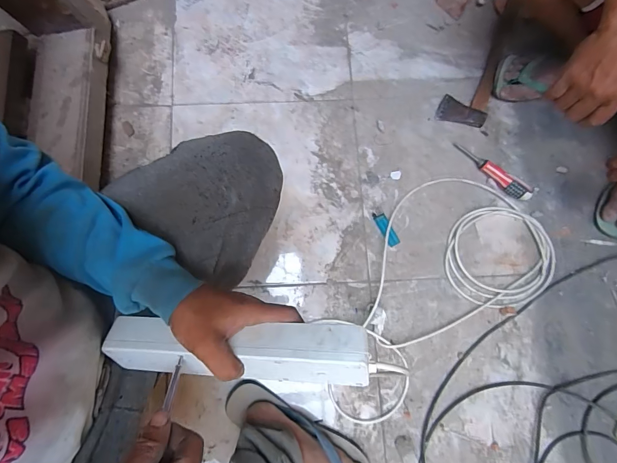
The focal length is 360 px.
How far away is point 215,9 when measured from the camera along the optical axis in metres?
0.81

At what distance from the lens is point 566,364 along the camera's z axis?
2.408 ft

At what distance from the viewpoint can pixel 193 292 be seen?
34.0 centimetres

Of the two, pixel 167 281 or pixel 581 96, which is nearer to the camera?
pixel 167 281

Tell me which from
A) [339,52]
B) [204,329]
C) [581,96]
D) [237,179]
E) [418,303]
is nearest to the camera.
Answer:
[204,329]

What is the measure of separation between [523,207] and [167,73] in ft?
2.65

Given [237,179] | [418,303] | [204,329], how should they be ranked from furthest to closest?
1. [418,303]
2. [237,179]
3. [204,329]

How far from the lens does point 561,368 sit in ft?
2.40

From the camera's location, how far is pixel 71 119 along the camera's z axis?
64.3 centimetres

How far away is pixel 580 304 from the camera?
75.7cm

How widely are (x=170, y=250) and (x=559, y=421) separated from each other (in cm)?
77.8

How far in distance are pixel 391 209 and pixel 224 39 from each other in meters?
0.53

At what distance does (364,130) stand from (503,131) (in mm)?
303

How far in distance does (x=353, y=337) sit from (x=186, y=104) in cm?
65.3

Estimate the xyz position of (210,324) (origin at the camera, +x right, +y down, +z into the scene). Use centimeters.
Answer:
(-9.1, 8.5, 32.3)

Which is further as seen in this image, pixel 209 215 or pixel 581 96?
pixel 581 96

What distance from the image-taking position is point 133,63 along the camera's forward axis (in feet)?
2.50

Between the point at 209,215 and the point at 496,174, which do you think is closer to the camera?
the point at 209,215

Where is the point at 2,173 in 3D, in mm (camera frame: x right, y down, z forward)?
(-288, -54, 316)

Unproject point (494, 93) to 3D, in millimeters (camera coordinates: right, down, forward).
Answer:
(398, -299, 800)

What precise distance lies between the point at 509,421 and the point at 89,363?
28.64 inches

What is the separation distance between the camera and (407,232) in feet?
2.47

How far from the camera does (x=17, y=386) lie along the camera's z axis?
0.828 feet
